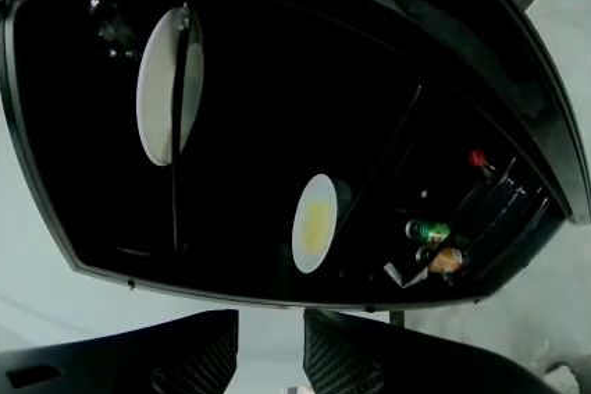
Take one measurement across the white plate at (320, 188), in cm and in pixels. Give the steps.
Actual size: about 15.0 cm
Edges: (304, 273), (324, 176)
Apparent size = sqrt((324 - 304)^2 + (273 - 176)^2) = 99 px
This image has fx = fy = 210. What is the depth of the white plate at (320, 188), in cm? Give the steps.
Depth = focal length * actual size / apparent size = 210 * 15.0 / 99 = 31.8 cm
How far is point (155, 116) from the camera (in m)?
0.149
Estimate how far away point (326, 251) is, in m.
0.263
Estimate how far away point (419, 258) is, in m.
0.417
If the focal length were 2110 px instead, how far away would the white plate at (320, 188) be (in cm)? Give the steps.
Depth = focal length * actual size / apparent size = 2110 * 15.0 / 99 = 319.7 cm
